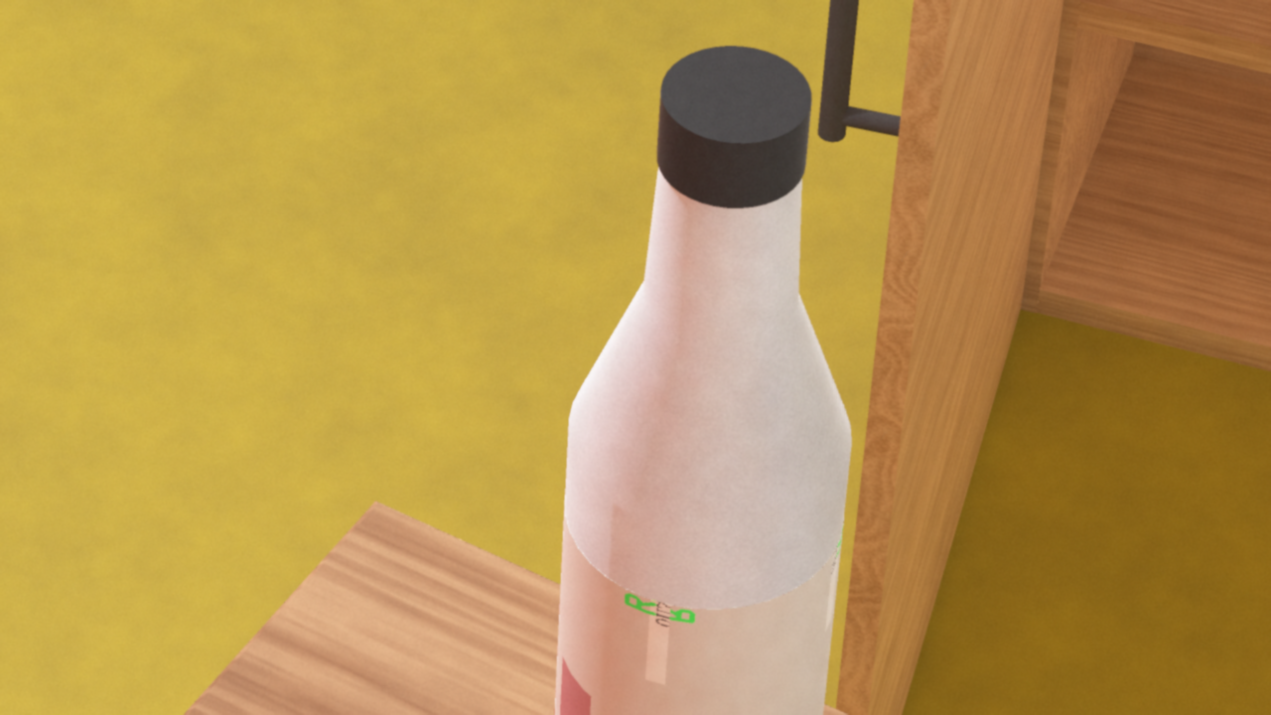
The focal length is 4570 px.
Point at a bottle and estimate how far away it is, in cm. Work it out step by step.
Pixel: (709, 430)
Opposite edges: (588, 377), (837, 390)
Apparent size = √((837 - 588)² + (390 - 377)²) = 249 px
Physical size ≈ 5.2 cm
Distance = focal length × physical size / apparent size = 4570 × 5.2 / 249 = 95.4 cm
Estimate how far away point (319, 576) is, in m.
1.121
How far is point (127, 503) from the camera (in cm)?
217.7
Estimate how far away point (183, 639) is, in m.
2.115
